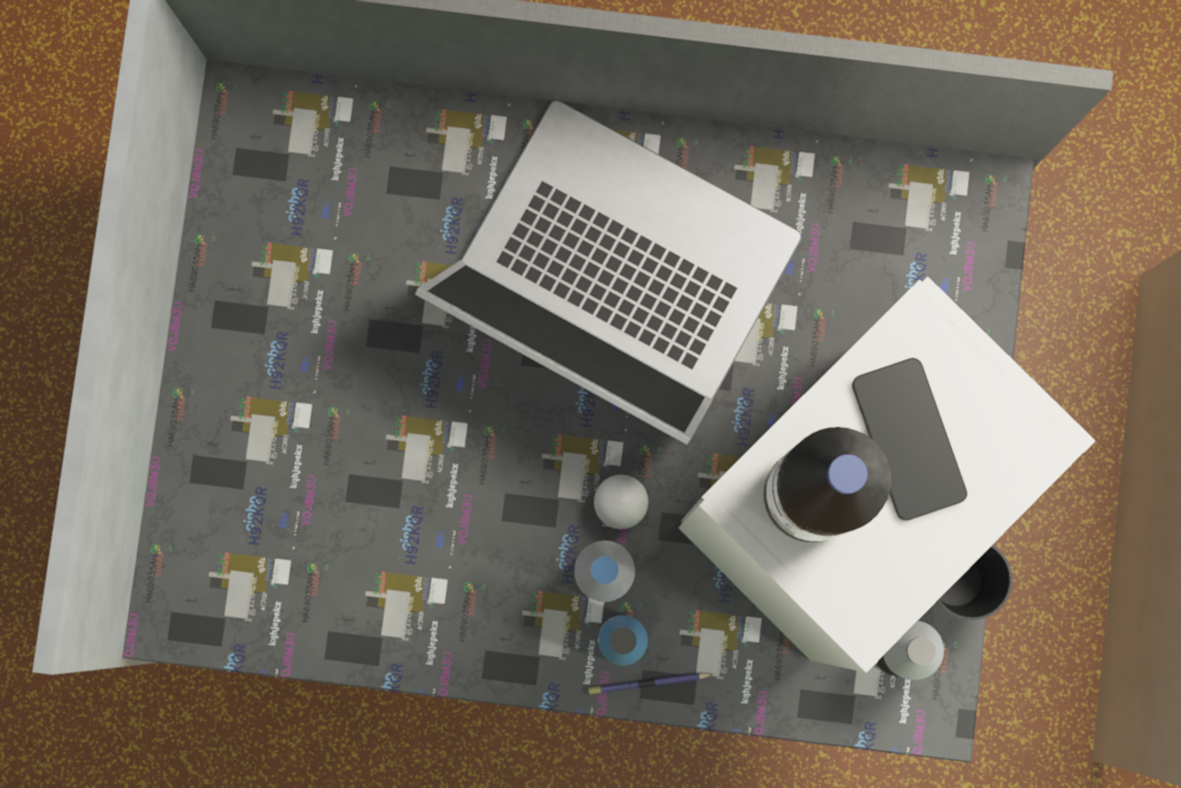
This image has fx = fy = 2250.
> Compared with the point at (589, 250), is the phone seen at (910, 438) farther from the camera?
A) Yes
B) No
B
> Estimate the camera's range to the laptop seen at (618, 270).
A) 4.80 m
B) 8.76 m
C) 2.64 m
C
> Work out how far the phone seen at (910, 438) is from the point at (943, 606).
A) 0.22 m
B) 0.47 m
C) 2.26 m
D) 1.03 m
B
